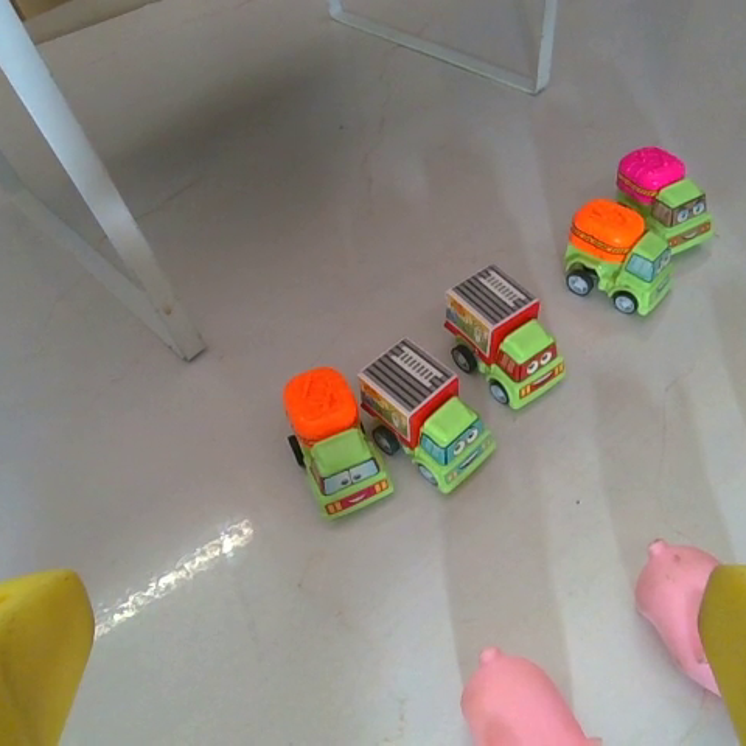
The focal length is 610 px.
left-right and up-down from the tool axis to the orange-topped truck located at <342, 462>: left 1.7 cm / down 5.2 cm
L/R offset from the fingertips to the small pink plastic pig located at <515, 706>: right 3.5 cm
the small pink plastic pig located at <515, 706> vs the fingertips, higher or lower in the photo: lower
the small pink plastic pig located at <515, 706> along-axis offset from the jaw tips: 4.3 cm
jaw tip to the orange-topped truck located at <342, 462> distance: 12.6 cm
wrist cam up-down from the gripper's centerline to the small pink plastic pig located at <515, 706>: down 8.5 cm
